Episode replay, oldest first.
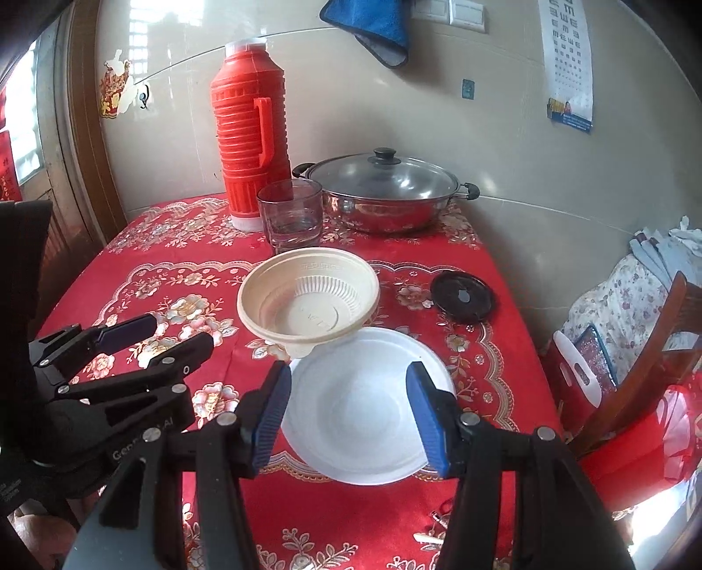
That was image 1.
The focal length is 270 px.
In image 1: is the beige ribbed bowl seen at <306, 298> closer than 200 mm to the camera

Nope.

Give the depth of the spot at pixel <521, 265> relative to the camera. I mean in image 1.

About 712 mm.

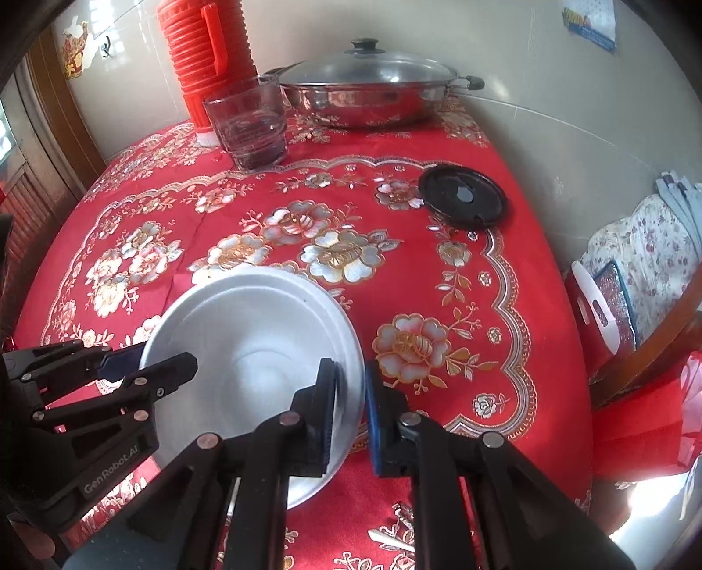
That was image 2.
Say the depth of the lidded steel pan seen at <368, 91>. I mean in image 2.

It's about 242 mm away.

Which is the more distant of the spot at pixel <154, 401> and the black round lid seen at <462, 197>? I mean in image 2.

I'd go with the black round lid seen at <462, 197>.

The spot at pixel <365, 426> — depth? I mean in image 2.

That's 141 mm.

